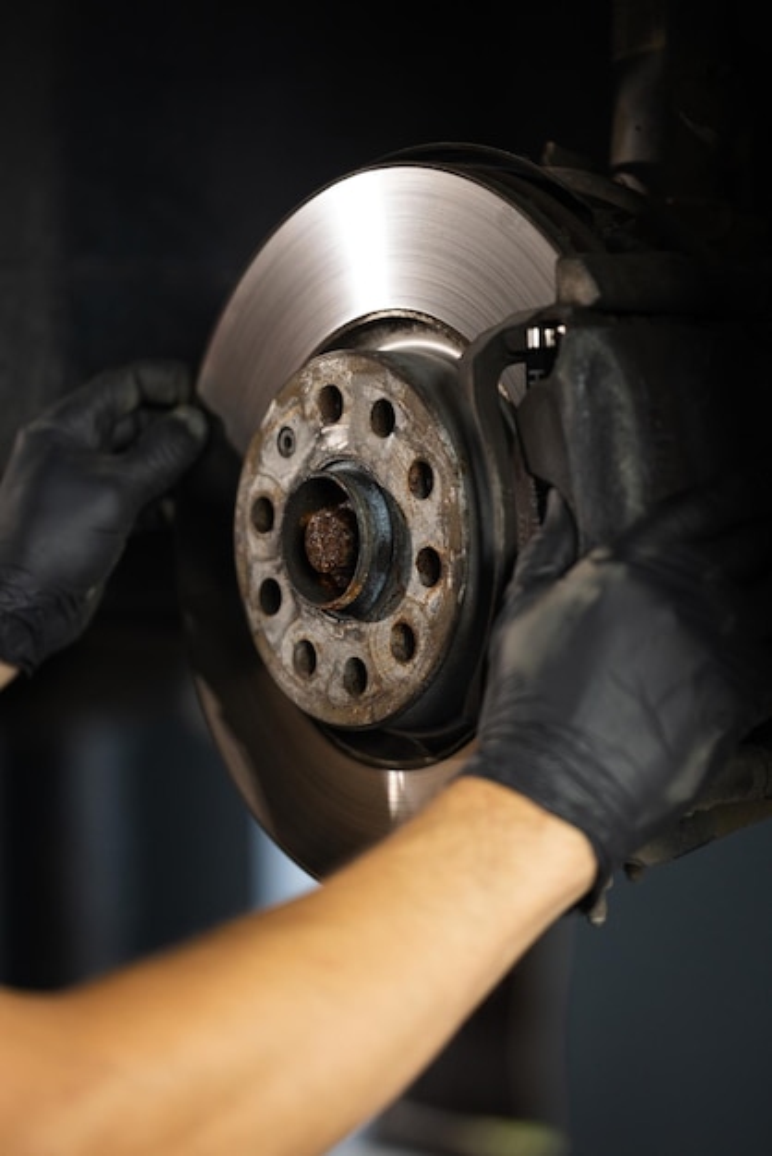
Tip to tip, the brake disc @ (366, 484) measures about twenty-nine centimetres.
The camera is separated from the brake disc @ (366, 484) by ninety-four centimetres.
